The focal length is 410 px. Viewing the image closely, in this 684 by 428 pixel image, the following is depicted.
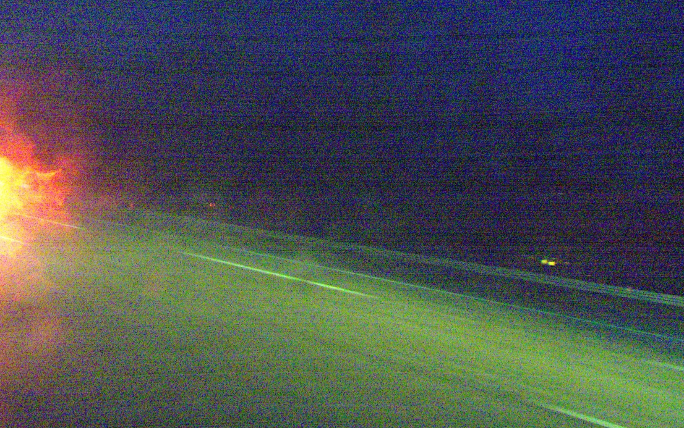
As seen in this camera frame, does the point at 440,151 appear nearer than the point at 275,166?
Yes

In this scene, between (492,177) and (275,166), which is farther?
(275,166)

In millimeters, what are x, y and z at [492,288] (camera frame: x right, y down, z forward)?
(5514, 2633, 15244)

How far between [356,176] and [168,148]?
21.4 metres

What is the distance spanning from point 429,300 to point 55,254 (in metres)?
8.65

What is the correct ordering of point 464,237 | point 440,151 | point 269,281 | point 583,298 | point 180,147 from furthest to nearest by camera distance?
1. point 180,147
2. point 464,237
3. point 440,151
4. point 583,298
5. point 269,281

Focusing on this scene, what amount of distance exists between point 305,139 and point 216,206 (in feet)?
37.8

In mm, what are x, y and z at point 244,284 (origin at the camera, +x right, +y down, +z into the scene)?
(-2143, 1480, 8999)

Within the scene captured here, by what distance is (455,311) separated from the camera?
29.0 ft

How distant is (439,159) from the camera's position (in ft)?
105

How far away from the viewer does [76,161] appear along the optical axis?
155 feet

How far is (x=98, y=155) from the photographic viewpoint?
167 ft

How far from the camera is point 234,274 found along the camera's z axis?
9862 millimetres

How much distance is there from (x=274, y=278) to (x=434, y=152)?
2540 cm

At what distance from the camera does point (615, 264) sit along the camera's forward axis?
28.1 meters

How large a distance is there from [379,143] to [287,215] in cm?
1453

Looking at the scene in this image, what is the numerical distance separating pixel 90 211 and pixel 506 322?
98.0ft

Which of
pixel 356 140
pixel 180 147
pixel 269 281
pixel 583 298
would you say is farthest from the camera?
pixel 180 147

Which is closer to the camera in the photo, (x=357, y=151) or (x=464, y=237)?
(x=357, y=151)

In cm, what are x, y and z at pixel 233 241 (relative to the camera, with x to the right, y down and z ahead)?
(-570, 139, 2159)

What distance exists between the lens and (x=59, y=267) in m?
7.87

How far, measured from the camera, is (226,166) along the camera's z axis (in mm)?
41702

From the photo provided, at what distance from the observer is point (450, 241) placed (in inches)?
1361
